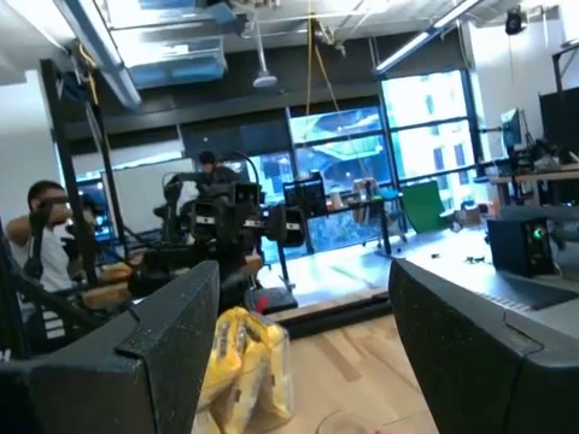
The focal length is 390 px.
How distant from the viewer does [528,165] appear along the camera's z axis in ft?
10.045

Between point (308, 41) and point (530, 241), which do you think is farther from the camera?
point (308, 41)

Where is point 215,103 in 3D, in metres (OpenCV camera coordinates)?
(-0.845, -1.291, 4.489)

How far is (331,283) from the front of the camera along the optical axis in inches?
126.42

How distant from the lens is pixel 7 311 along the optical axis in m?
0.648

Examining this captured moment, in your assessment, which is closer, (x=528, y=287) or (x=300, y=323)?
(x=300, y=323)

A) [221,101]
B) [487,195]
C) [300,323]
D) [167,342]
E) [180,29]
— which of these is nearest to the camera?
[167,342]

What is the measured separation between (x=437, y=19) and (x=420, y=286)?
5.010m

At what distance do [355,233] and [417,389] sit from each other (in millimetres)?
3556

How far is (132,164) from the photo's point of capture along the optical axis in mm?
4263

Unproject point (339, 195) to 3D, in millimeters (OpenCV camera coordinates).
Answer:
(355, -152, 2886)

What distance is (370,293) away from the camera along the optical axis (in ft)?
2.837

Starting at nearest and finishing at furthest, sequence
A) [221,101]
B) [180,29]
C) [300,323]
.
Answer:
[300,323]
[180,29]
[221,101]

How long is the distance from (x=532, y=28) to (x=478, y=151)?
1463 millimetres

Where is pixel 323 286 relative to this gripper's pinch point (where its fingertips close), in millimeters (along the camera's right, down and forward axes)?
(263, 534, 3093)

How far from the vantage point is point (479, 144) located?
4.641 meters

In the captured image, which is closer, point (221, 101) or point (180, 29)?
point (180, 29)

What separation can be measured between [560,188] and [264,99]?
301.0 centimetres

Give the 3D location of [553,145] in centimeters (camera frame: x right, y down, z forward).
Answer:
(191.4, -52.2, 294.6)

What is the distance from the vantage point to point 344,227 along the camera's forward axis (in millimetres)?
4037

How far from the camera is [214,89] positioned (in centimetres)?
448.7

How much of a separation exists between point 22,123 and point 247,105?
2.245 metres

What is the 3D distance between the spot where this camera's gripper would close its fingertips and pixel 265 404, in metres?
0.465

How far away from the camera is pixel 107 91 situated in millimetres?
4268

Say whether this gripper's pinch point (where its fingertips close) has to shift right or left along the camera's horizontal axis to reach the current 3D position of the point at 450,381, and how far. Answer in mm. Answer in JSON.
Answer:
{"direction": "right", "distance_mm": 26}

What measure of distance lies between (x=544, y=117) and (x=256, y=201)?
4.573m

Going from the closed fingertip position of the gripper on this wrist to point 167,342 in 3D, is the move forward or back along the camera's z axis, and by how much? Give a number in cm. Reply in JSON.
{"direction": "back", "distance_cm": 4.0}
